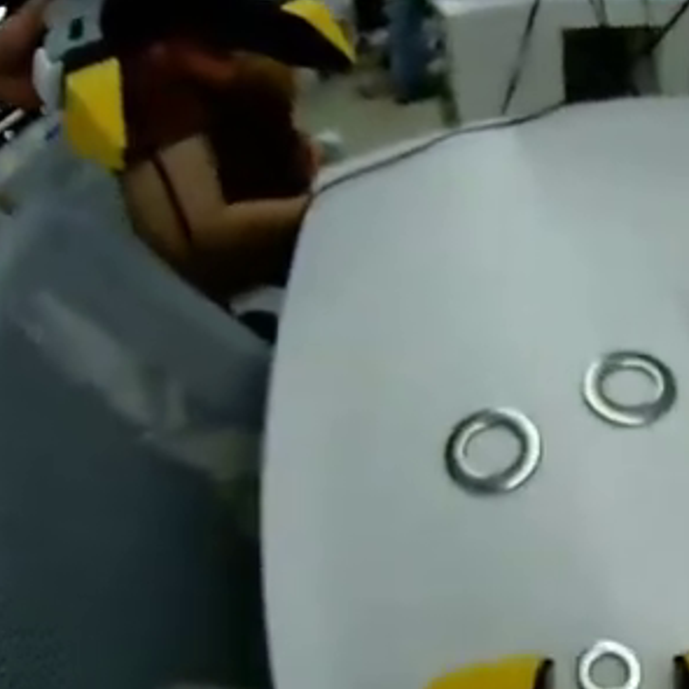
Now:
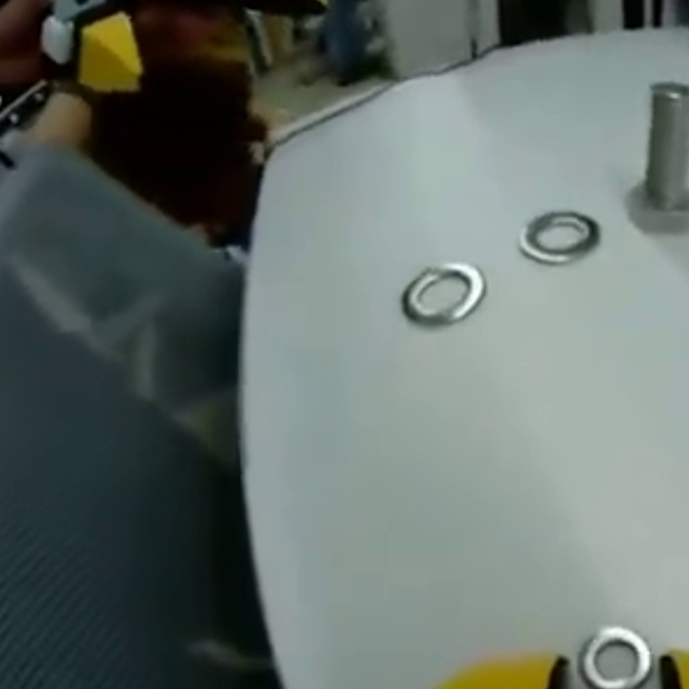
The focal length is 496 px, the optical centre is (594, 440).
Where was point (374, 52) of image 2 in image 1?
[436, 72]
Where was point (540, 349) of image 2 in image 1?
[601, 544]
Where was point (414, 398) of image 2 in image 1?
[457, 585]
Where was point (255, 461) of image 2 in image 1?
[279, 616]
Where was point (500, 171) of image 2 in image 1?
[564, 278]
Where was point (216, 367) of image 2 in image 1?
[236, 473]
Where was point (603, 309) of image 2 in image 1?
[675, 497]
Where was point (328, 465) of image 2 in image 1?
[359, 646]
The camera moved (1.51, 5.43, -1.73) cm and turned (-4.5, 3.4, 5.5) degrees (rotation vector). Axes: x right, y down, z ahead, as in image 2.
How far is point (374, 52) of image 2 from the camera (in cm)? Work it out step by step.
Same point in image 1: (436, 72)
Lens distortion: too large to triangulate
Depth by eye ≈ 254.1 cm
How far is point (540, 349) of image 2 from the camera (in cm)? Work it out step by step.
Same point in image 1: (601, 544)
Lens distortion: small
With the camera's turn undone = (601, 544) rotated by (4.5, -3.4, -5.5) degrees = (580, 504)
Shift in y = 504 − 349 = 155 px
Pixels from centre = 504 − 440 = 64 px
Depth = (focal length × move down − pixels from centre × move ahead) / shift = (496 × 5.43 − 64 × (-1.73)) / 155 = (2693.28 − (-110.72)) / 155 = 2804 / 155 = 18.1 cm
